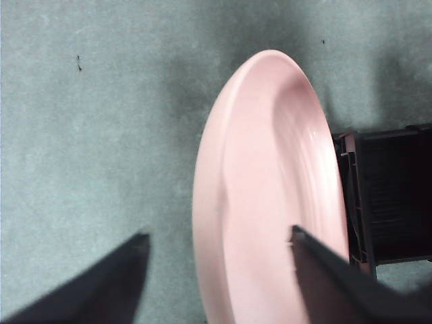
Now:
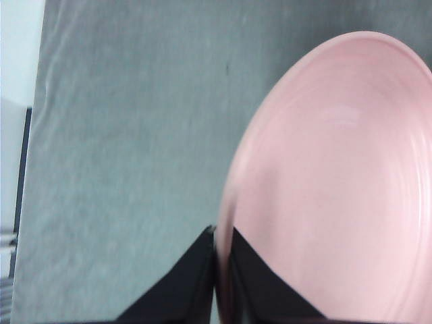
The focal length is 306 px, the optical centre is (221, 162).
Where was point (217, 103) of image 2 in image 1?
[69, 126]
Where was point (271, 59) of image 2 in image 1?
[147, 60]
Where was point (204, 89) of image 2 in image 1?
[49, 104]
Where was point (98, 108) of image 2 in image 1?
out of view
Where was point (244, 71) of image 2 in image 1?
[108, 77]
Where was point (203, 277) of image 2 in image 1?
on the gripper
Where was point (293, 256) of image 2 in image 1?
moved
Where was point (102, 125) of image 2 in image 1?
out of view
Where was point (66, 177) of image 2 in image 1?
out of view
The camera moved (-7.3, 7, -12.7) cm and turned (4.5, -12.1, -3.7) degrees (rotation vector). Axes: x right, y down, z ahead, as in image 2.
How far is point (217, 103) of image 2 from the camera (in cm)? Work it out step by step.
In image 1: (69, 126)
Lens distortion: small
Without the rotation = (69, 126) rotated by (-4.5, 12.1, 3.7) degrees = (145, 145)
Shift in x = 145 − 217 = -72 px
Pixels from centre = 145 − 221 = -76 px
Depth = (focal length × move right − pixels from centre × move ahead) ÷ shift = (306 × (-7.3) − (-76) × (-12.7)) ÷ (-72) = (-2233.8 − 965.2) ÷ (-72) = -3199 ÷ (-72) = 44.4 cm
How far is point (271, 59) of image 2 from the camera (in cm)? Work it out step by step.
In image 1: (147, 60)
Lens distortion: small
Without the rotation = (147, 60) rotated by (-4.5, 12.1, 3.7) degrees = (219, 86)
Shift in x = 219 − 271 = -52 px
Pixels from centre = 219 − 221 = -2 px
Depth = (focal length × move right − pixels from centre × move ahead) ÷ shift = (306 × (-7.3) − (-2) × (-12.7)) ÷ (-52) = (-2233.8 − 25.4) ÷ (-52) = -2259.2 ÷ (-52) = 43.4 cm
